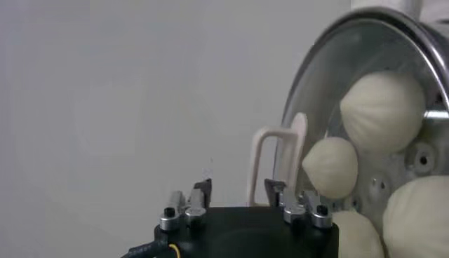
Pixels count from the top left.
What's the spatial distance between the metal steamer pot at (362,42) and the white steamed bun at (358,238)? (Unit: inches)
Roughly 7.8 inches.
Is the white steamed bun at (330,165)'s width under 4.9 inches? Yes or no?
Yes.
